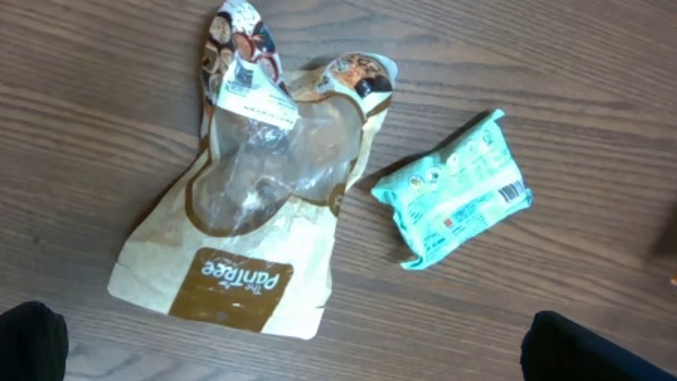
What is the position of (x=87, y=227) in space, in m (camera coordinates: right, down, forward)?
(-0.173, 0.026, 0.320)

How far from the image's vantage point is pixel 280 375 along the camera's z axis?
0.373 m

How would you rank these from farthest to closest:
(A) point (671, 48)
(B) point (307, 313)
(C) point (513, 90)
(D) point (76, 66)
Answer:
1. (A) point (671, 48)
2. (C) point (513, 90)
3. (B) point (307, 313)
4. (D) point (76, 66)

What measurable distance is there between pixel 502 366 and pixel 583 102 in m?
0.227

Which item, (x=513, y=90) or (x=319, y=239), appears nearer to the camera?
(x=319, y=239)

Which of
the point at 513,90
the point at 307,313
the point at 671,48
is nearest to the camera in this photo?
the point at 307,313

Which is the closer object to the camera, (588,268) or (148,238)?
(148,238)

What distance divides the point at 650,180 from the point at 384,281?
0.249m

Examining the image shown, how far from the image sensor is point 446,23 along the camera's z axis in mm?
370

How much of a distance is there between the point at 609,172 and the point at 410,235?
199 millimetres

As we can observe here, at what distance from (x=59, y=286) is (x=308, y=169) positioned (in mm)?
190

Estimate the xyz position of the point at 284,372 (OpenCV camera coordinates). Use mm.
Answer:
(-42, 138, 373)

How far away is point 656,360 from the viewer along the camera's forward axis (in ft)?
1.528

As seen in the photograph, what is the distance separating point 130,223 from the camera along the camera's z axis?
1.075ft

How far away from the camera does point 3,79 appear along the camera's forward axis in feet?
0.961

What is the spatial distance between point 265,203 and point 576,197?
26.5 centimetres

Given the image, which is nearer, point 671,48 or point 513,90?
point 513,90

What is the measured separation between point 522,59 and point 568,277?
0.186 meters

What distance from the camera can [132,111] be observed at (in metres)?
0.317

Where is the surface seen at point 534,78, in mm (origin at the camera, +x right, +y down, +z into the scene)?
(154, -89, 396)

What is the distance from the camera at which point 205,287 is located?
311 millimetres

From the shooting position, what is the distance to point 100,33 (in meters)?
0.305

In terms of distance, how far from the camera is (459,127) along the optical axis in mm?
385
